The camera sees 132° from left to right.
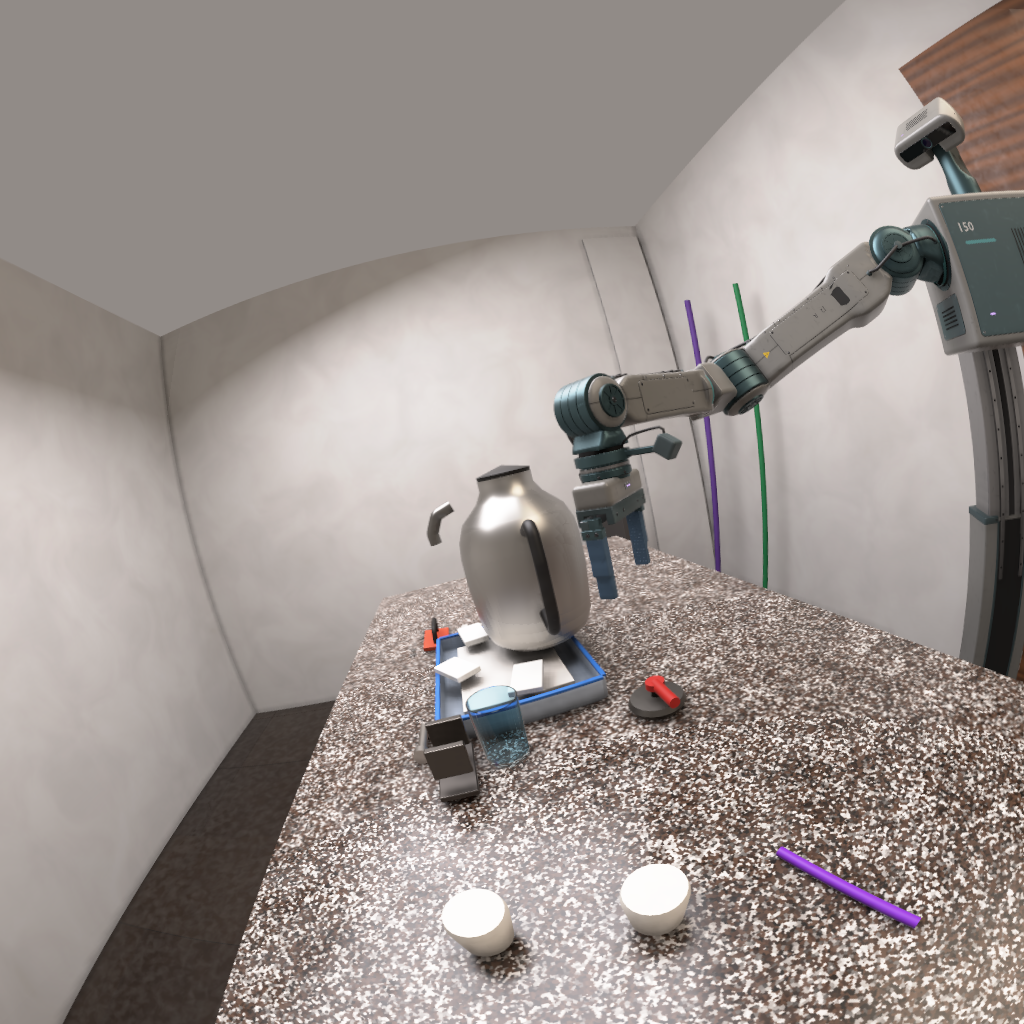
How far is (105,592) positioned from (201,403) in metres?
1.392

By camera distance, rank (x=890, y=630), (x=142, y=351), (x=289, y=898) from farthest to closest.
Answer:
(x=142, y=351), (x=890, y=630), (x=289, y=898)

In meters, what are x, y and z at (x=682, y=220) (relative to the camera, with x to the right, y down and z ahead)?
(1.026, -1.754, 2.142)

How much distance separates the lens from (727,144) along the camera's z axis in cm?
151.0

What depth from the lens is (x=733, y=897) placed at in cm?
23.7

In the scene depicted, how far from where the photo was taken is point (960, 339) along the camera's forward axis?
1.480 feet

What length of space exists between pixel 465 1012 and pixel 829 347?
222.2 centimetres

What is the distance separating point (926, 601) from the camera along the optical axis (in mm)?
1231

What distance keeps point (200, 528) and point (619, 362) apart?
2.922 m

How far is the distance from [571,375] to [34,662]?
3.133 m

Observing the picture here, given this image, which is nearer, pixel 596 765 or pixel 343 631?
pixel 596 765

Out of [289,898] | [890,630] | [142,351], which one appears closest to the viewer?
[289,898]

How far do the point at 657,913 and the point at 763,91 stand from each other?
2.568 metres

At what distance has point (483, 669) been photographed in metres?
0.771

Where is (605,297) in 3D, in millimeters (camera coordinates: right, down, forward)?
(614, -1408, 2647)

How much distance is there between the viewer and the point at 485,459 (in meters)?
2.637

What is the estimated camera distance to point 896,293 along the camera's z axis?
51.7 centimetres

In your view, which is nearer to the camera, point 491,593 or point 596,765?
point 596,765

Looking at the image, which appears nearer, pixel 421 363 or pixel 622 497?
pixel 622 497

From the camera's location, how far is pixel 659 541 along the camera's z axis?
9.294 ft

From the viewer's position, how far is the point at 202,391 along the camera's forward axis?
2.315 meters

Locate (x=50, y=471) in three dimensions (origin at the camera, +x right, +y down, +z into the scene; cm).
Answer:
(-201.1, -17.6, 118.1)

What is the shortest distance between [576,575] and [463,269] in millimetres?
2447
